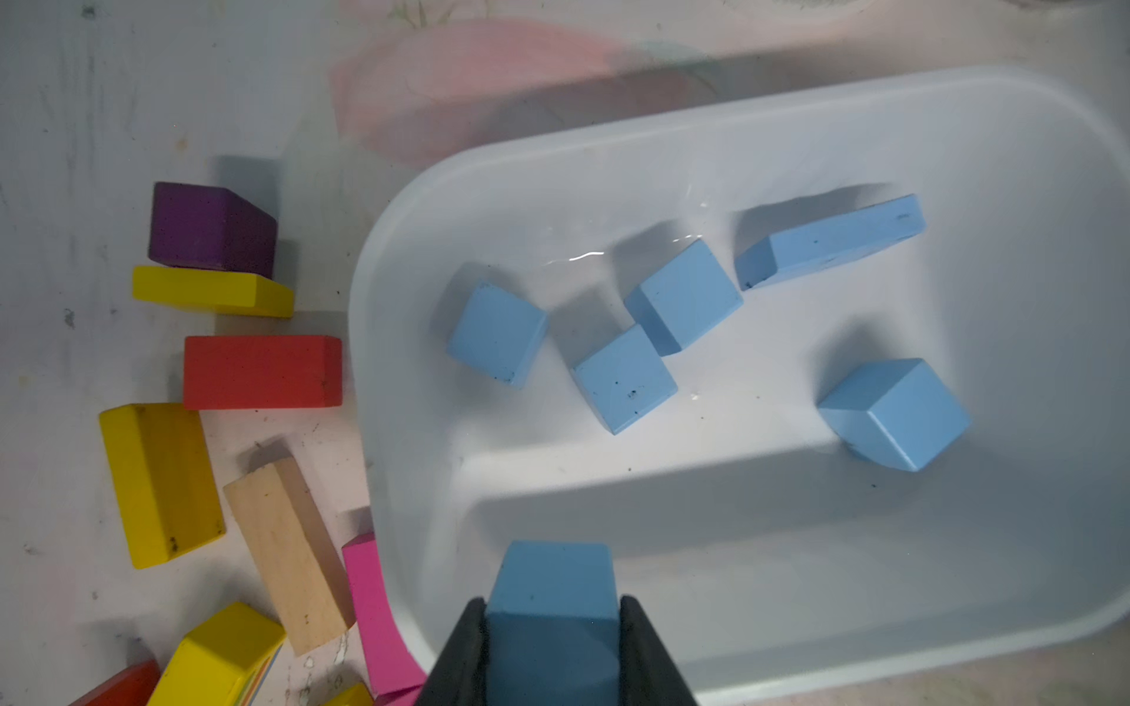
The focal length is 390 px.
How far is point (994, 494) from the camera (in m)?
0.17
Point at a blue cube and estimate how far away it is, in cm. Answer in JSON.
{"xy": [892, 410], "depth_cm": 15.1}
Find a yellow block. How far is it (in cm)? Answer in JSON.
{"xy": [150, 435], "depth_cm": 16.0}
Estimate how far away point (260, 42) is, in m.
0.18
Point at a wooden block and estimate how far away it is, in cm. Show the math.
Location: (280, 523)
Endpoints: (256, 470), (332, 639)
Apparent size = sqrt((332 - 256)**2 + (639 - 470)**2) = 185 px
Physical size ~ 7.4 cm
Depth = focal length * physical size / apparent size = 390 * 7.4 / 185 = 15.6 cm
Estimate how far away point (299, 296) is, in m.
0.18
